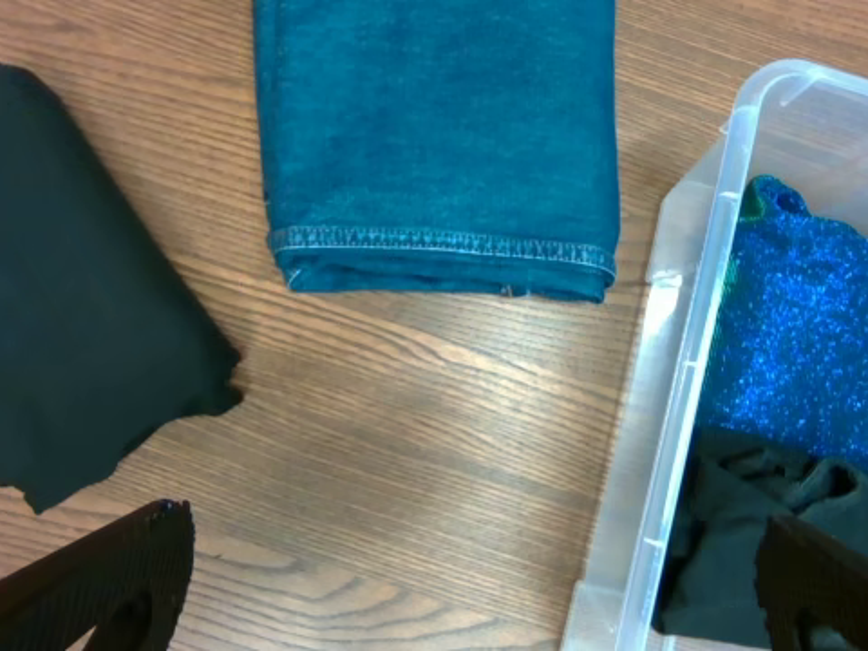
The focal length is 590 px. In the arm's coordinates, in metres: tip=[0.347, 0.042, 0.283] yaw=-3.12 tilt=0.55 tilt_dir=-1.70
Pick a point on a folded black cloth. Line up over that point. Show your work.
Folded black cloth: at (38, 344)
Spot straight below the gripper: (429, 417)
Error right in the picture ≈ -0.222 m
Error up in the picture ≈ 0.041 m
Picture right, in the arm's axes = (cos(yaw), sin(yaw)) = (cos(-3.12), sin(-3.12)) = (-1.000, -0.022)
Picture up, in the arm's axes = (-sin(yaw), cos(yaw)) = (0.022, -1.000)
Move = error right × picture right + error up × picture up = -0.222 × (-1.000, -0.022) + 0.041 × (0.022, -1.000) = (0.223, -0.036) m
Goal = tip + move = (0.347, 0.042) + (0.223, -0.036) = (0.570, 0.006) m
Length of the move = √(0.223² + (-0.036)²) = 0.226 m
Lined up already (within 0.02 m)? 0.226 ≥ 0.02, so no
